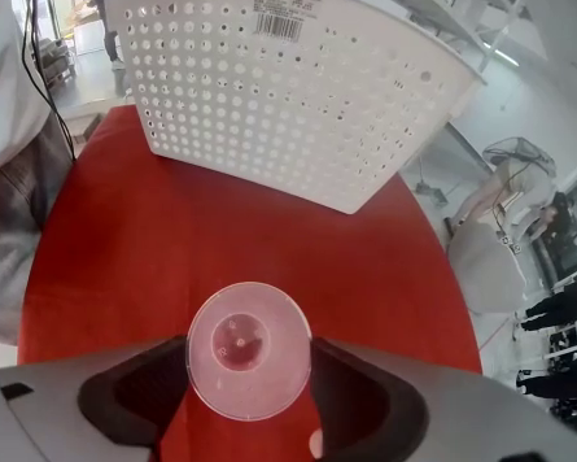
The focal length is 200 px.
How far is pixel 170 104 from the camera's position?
175mm

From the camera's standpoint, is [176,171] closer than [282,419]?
No

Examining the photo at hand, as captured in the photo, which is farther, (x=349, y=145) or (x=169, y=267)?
(x=349, y=145)

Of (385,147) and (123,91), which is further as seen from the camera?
(123,91)

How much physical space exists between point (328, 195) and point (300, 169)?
5.4 cm

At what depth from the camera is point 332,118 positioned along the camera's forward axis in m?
0.18

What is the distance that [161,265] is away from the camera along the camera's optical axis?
0.17 m

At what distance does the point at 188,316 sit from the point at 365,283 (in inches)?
8.09

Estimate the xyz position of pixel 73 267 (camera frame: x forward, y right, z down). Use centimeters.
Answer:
(13.0, -22.8, 3.8)

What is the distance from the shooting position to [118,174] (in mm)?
206

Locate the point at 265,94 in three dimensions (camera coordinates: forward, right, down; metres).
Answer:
(0.164, -0.017, -0.130)

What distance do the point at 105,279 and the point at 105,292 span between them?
0.01 metres

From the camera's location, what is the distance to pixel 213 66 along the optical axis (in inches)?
5.62

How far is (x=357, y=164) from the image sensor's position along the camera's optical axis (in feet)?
0.70

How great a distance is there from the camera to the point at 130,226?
17.8 cm

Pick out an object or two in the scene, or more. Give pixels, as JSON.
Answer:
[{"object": "translucent pink cup", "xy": [249, 352]}]

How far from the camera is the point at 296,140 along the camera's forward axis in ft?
0.67

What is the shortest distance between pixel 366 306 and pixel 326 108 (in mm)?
216
